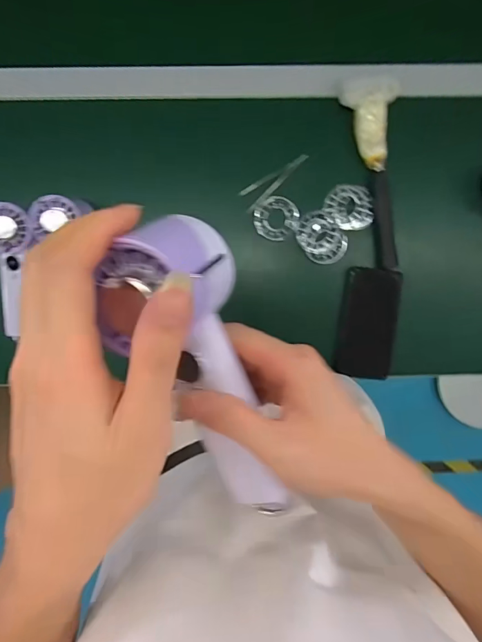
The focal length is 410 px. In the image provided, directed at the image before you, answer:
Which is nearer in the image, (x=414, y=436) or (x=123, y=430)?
(x=123, y=430)

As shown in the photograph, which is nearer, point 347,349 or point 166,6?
point 347,349

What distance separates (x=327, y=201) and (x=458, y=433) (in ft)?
3.848

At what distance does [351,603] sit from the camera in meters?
0.219

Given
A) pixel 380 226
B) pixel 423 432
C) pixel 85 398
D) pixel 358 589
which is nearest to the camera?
pixel 85 398

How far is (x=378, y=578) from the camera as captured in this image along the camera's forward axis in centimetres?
26.0

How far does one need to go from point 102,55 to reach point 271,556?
837mm

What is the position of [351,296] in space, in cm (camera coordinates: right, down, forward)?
(15.7, -3.5, 58.2)

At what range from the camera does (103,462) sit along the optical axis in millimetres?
160

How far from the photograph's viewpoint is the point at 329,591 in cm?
22.3

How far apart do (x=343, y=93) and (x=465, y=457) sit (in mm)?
1304

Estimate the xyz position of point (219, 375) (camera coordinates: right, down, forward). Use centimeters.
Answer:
(-1.1, 3.0, 22.2)

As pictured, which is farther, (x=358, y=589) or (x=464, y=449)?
(x=464, y=449)

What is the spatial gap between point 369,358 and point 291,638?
1.430 feet

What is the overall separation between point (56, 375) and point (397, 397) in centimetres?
138.7

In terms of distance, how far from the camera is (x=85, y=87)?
2.372 ft

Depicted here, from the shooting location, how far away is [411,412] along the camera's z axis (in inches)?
54.14

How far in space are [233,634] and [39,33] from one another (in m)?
0.846

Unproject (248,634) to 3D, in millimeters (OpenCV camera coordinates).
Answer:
(4, 160, 208)

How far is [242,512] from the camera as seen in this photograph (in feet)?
0.941

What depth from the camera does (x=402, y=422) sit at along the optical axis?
1.394 metres

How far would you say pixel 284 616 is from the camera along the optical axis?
212 millimetres

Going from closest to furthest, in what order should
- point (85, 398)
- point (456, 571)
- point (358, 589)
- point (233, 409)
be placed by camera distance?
point (85, 398)
point (233, 409)
point (358, 589)
point (456, 571)
